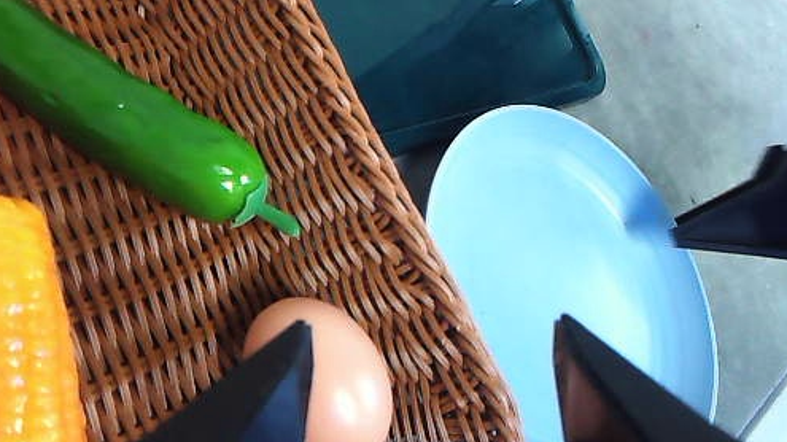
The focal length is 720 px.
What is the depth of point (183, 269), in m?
0.26
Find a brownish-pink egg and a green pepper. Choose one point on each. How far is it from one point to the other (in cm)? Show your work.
Brownish-pink egg: pixel (350, 390), depth ≈ 23.2 cm
Green pepper: pixel (188, 159), depth ≈ 23.9 cm
Gap across the image ≈ 9.2 cm
Depth gap = 23.9 − 23.2 = 0.7 cm
Total distance = √(gap across the image² + depth gap²) = √(9.2² + 0.7²) = 9.2 cm
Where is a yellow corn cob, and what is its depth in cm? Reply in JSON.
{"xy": [0, 417], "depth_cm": 16.9}
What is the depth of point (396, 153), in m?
0.35
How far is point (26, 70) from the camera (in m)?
0.23
